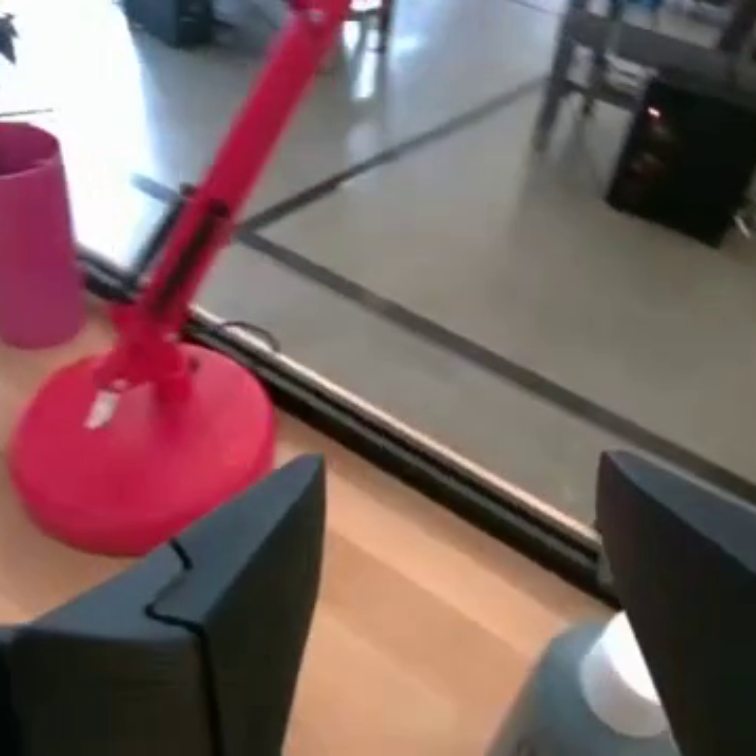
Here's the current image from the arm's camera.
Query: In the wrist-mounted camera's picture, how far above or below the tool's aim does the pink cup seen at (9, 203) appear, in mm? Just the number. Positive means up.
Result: 7
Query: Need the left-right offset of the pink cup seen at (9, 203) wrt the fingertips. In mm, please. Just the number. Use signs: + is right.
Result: -239
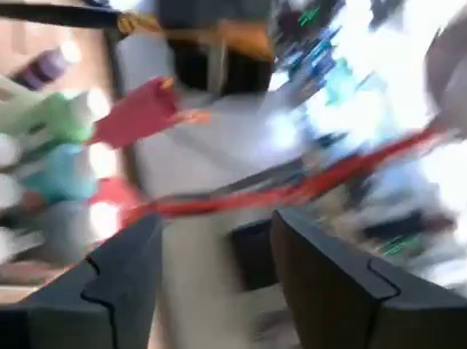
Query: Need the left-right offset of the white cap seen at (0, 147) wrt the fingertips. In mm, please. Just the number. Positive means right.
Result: -161
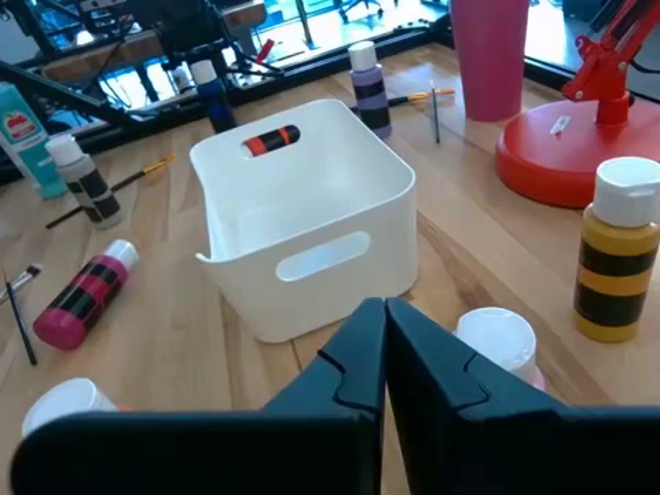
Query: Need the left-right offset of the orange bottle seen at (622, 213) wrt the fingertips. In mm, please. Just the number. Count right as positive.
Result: 110
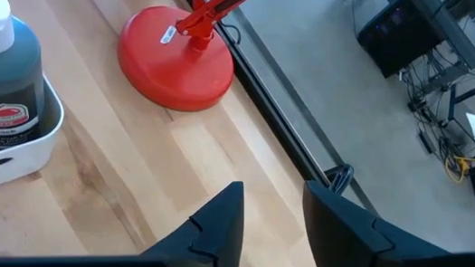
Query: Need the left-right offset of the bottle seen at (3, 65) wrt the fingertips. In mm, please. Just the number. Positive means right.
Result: -142
